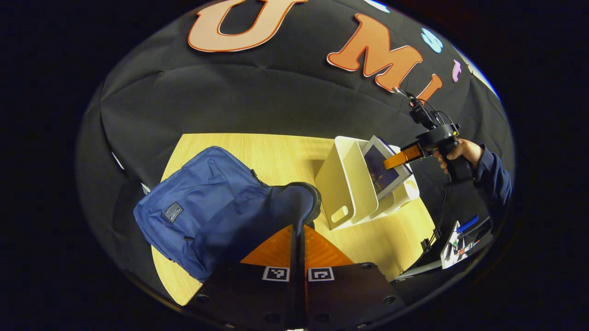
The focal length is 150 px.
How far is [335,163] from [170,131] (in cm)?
66.1

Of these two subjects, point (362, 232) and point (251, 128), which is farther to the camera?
point (251, 128)

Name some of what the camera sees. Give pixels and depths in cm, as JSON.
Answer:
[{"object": "wooden table", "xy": [276, 151], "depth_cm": 56.4}, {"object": "bookshelf", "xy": [345, 184], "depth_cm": 34.0}, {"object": "book", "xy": [382, 168], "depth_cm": 35.1}, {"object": "blue schoolbag", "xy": [202, 202], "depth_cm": 27.8}]

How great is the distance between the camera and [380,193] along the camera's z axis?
348mm

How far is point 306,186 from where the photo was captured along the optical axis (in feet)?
0.610

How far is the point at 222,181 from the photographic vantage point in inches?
12.55

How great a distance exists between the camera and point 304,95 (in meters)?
0.454

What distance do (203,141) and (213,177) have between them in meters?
0.309

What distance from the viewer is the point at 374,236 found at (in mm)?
397

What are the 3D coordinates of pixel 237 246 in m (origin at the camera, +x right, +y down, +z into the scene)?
(-0.119, 0.187, 0.255)

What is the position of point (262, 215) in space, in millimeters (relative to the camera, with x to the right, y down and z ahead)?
(-71, 118, 307)

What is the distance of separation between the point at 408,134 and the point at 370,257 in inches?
33.73

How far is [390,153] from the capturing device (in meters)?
0.324

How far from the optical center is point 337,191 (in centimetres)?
37.4

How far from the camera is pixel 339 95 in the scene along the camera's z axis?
1.523 ft

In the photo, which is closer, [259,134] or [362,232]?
[362,232]

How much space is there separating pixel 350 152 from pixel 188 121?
0.624 m

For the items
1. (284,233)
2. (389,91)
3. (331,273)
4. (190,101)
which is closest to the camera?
(331,273)
